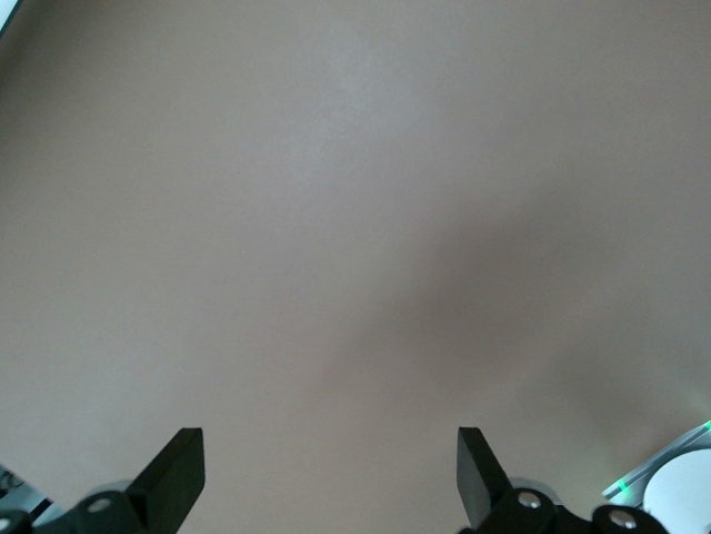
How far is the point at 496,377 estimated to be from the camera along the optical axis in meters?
0.542

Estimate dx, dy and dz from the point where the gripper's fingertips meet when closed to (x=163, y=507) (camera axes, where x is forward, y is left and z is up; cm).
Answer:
(-4.4, 4.4, -0.4)

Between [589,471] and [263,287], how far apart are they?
0.490 meters

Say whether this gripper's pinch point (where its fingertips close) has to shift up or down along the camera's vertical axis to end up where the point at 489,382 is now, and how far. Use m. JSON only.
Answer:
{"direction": "down", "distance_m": 0.077}

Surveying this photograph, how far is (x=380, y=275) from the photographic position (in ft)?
1.708

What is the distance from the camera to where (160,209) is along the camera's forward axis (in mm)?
523

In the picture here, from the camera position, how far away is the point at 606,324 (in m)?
0.514

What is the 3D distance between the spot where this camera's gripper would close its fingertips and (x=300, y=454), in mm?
475

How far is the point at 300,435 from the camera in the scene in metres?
0.586

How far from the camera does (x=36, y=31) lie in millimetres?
481

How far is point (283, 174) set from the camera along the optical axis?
1.642ft

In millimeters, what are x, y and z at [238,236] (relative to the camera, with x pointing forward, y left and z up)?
(523, 147, 43)

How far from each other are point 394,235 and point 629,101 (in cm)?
28.6

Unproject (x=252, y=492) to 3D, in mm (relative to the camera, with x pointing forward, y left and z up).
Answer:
(616, 153, -317)

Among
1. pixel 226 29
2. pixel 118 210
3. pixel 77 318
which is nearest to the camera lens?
pixel 226 29

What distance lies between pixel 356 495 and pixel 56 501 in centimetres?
46.1

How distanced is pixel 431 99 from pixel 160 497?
0.450 m

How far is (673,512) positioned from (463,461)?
56.2 centimetres

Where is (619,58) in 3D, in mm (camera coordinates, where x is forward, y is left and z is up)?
(443, -270, 221)

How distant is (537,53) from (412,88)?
13.3 centimetres

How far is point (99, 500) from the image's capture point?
0.104 meters

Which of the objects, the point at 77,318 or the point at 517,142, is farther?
the point at 77,318

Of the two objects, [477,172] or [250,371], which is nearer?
[477,172]

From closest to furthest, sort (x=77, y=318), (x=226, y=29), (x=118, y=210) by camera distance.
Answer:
(x=226, y=29), (x=118, y=210), (x=77, y=318)

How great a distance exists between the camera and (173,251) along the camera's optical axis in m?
0.535

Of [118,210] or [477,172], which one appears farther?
[118,210]

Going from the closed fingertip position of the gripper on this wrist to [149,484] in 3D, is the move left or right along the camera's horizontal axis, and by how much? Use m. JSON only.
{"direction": "left", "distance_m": 0.046}
